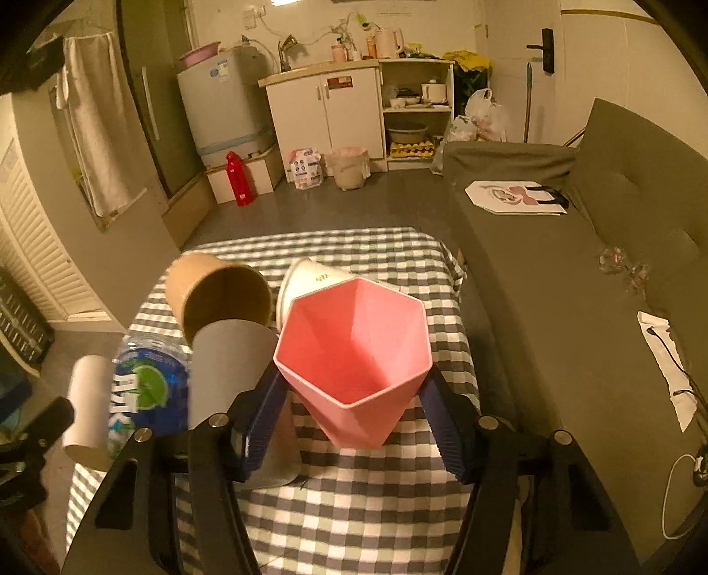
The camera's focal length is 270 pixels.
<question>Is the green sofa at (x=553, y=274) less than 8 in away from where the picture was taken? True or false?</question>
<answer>False</answer>
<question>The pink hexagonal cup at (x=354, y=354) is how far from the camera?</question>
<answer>6.6 in</answer>
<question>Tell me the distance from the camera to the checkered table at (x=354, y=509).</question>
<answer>5.3 in</answer>
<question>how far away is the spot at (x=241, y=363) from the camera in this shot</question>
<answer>5.9 in</answer>
